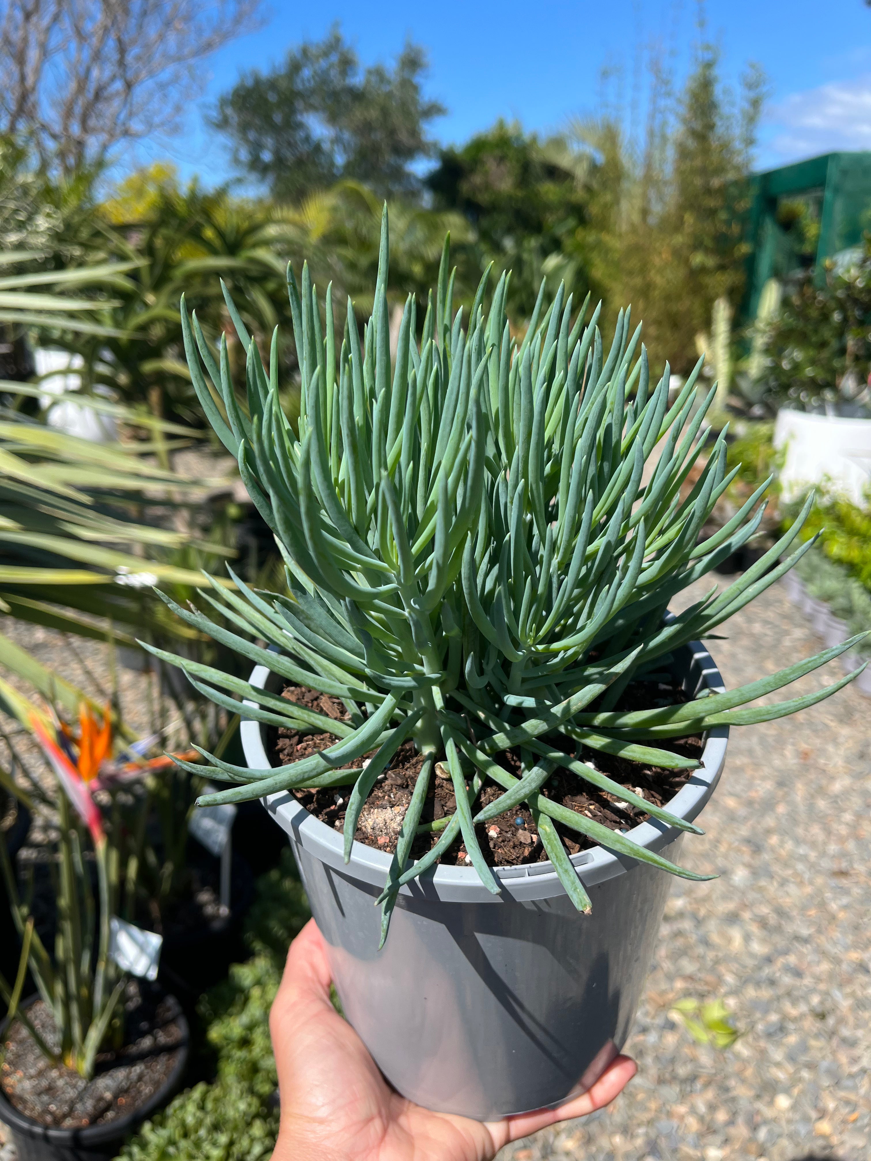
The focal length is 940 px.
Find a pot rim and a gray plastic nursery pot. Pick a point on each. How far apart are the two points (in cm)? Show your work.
Pot rim: at (508, 874), depth ~ 36.0 cm
Gray plastic nursery pot: at (492, 952), depth ~ 38.4 cm
Offset in the image plane ~ 4.0 cm
Depth offset = 38.4 - 36.0 = 2.4 cm
Distance = sqrt(offset in the image plane**2 + depth offset**2) = sqrt(4.0**2 + 2.4**2) = 4.7 cm
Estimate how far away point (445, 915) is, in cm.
37.5
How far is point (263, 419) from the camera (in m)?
0.339
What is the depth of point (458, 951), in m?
0.388
